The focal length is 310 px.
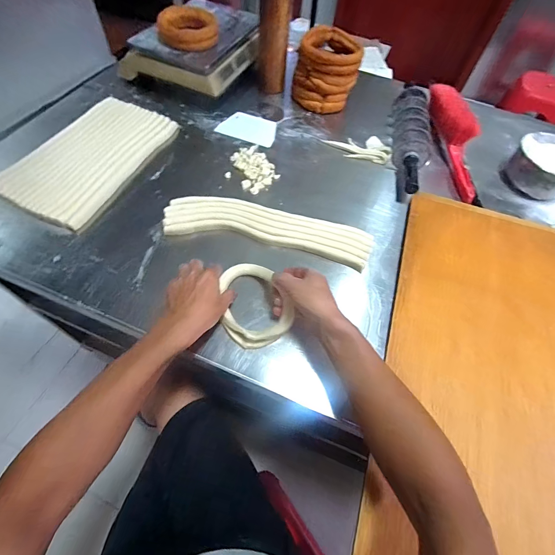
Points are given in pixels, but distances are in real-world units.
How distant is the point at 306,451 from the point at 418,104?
88.3cm

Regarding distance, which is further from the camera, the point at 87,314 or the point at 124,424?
the point at 87,314

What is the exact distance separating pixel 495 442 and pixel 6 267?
859 mm

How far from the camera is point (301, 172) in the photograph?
74.9cm

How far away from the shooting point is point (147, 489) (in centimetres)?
57.2

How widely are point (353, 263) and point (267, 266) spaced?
16.8cm

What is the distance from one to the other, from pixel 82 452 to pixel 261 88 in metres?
0.97

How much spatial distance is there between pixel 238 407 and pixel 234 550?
9.08 inches

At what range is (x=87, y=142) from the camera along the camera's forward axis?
29.28 inches

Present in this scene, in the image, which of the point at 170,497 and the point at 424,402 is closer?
the point at 424,402

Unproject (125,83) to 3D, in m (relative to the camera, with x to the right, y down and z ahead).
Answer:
(-0.436, -0.558, 0.902)

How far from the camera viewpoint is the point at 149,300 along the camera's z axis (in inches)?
21.79

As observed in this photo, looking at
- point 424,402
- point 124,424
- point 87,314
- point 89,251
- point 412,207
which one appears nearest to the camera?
point 124,424

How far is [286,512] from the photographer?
1.892ft

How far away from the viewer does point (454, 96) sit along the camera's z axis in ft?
2.67

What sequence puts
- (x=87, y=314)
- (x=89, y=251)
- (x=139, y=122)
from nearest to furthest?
(x=87, y=314)
(x=89, y=251)
(x=139, y=122)

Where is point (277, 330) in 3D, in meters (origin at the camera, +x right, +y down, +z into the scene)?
(0.000, 0.087, 0.514)

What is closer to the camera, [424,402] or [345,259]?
[424,402]

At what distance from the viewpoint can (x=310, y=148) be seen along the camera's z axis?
80.7cm

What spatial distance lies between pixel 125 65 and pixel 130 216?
0.53 meters

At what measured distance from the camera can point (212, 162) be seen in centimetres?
75.3

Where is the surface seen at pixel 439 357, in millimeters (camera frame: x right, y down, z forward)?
(271, 135, 527)

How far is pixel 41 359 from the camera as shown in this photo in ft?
4.20
